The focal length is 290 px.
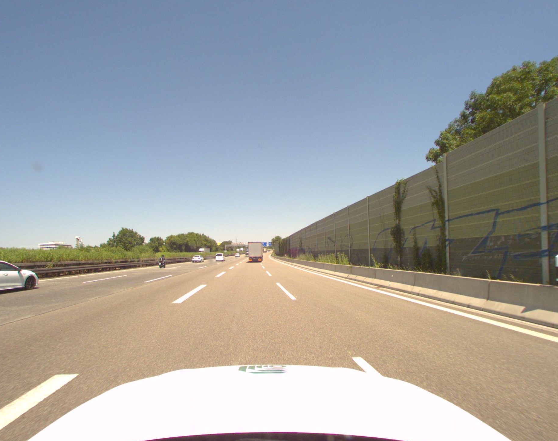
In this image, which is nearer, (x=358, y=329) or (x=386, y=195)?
(x=358, y=329)

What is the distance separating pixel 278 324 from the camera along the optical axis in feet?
20.6

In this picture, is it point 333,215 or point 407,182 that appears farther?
point 333,215

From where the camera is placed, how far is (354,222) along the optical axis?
2364 centimetres

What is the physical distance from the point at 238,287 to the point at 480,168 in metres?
10.6

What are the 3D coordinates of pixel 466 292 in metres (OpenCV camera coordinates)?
(5.52, 2.13, 8.95)

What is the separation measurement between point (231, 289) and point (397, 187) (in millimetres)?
10658

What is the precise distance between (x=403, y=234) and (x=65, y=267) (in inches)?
1025

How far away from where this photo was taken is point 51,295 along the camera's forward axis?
36.2 feet

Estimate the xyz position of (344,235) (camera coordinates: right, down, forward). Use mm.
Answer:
(5584, 1360, 26011)

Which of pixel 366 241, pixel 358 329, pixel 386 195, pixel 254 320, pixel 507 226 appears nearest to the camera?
pixel 358 329

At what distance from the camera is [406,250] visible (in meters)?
16.0

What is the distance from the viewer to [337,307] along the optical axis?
27.5 feet

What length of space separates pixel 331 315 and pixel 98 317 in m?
5.86

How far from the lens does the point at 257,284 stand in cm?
1495

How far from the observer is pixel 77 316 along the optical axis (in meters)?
6.97

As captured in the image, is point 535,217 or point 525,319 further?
point 535,217

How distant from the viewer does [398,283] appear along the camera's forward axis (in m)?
12.7

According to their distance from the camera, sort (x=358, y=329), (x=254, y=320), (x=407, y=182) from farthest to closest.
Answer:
(x=407, y=182), (x=254, y=320), (x=358, y=329)

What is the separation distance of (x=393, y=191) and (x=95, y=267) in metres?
25.4

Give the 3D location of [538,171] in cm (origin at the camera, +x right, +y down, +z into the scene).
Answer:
(736, -131, 914)

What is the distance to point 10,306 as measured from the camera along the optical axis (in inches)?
325

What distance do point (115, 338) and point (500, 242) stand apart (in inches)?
460
